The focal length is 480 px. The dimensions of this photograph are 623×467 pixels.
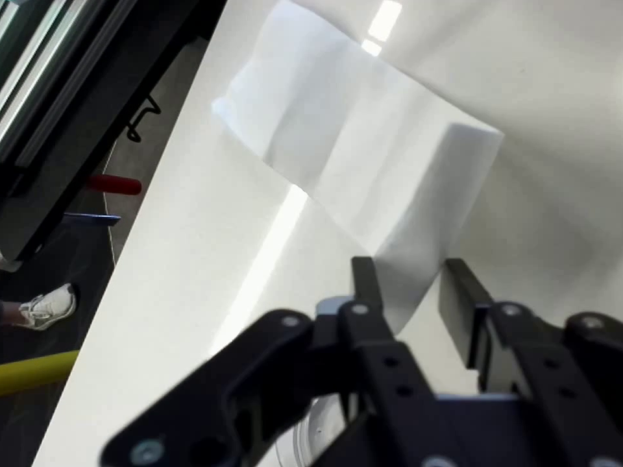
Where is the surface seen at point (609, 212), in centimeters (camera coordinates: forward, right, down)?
(19.5, 12.3, -0.9)

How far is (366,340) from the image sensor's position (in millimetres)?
107

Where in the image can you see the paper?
[354,130]

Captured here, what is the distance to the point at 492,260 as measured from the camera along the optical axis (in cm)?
21.6

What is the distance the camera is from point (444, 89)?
9.16 inches

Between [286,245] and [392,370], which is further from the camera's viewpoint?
[286,245]

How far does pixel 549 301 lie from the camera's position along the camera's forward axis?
204 millimetres

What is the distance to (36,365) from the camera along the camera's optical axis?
1133mm

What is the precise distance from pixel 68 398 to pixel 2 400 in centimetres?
206.9

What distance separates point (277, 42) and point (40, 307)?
6.018 feet

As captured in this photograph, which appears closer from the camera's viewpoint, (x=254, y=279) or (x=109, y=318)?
(x=254, y=279)

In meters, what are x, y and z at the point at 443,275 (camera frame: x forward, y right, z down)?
(0.165, 0.046, 0.015)

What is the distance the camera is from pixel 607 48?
199 mm

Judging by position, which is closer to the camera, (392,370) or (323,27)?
(392,370)

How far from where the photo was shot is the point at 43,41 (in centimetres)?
41.8

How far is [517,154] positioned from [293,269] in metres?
0.129

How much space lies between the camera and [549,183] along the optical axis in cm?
20.7

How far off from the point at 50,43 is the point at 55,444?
330mm
